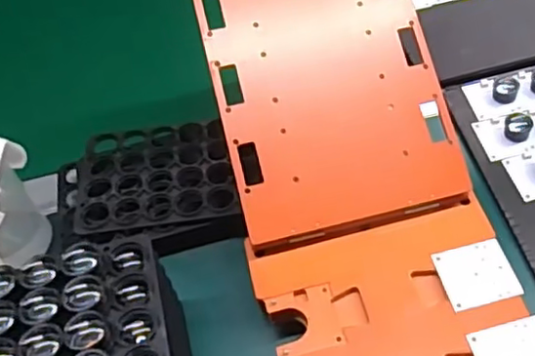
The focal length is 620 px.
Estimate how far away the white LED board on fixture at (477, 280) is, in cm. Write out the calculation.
Endpoints: (442, 285), (511, 265)
Physical size ≈ 4.7 cm
Size in the image = √((511 - 442)² + (285 - 265)²) = 72 px
Distance from the camera = focal length · physical size / size in the image = 620 · 4.7 / 72 = 40.5 cm
